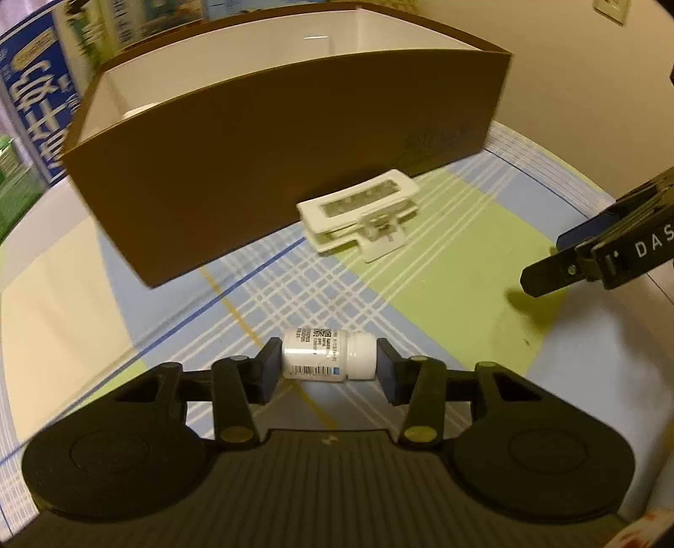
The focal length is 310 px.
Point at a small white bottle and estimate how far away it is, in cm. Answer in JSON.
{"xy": [329, 355], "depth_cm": 13.2}
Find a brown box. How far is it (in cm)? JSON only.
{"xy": [274, 139], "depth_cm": 15.3}
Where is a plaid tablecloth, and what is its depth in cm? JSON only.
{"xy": [442, 295], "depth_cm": 18.0}
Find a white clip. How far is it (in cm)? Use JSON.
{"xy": [362, 219], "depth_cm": 18.7}
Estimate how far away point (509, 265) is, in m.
0.192
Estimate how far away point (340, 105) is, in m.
0.156
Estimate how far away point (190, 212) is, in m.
0.158
